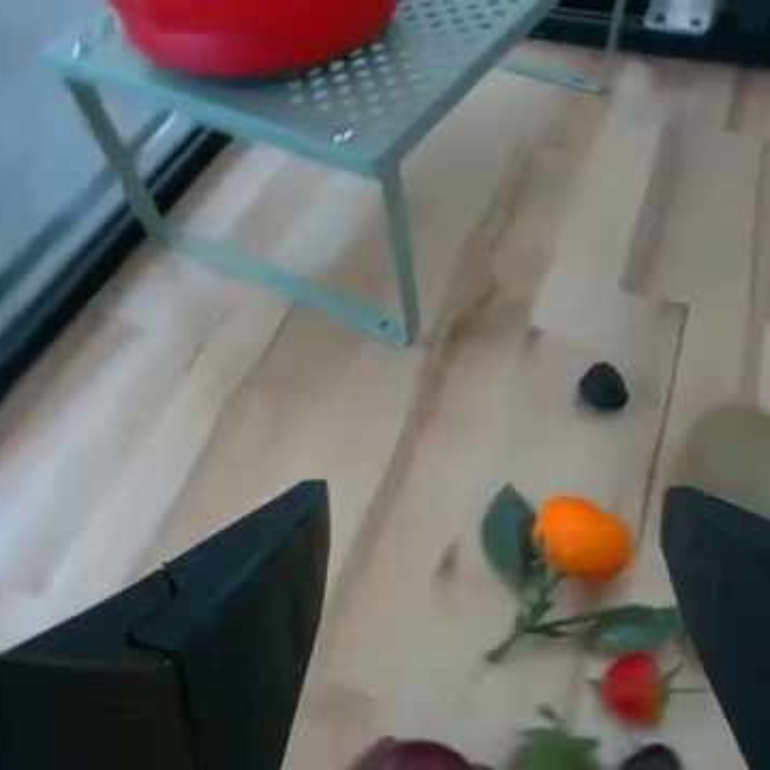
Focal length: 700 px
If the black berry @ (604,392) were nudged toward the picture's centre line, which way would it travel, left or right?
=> left
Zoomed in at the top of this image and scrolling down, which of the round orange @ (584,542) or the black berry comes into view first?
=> the black berry
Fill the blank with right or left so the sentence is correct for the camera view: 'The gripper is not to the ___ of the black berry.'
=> right
